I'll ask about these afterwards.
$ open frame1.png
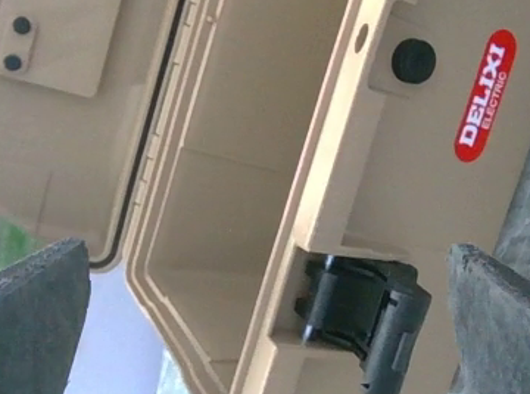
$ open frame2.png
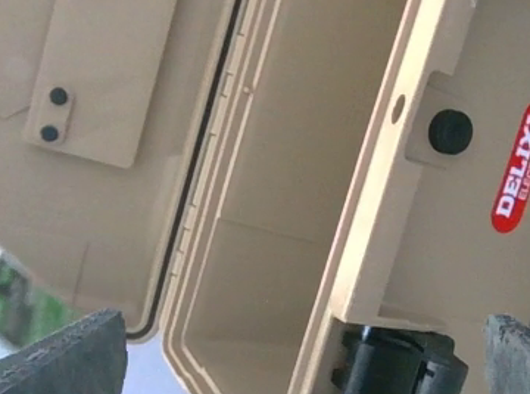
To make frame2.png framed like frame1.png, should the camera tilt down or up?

Down

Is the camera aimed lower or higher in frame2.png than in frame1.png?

Higher

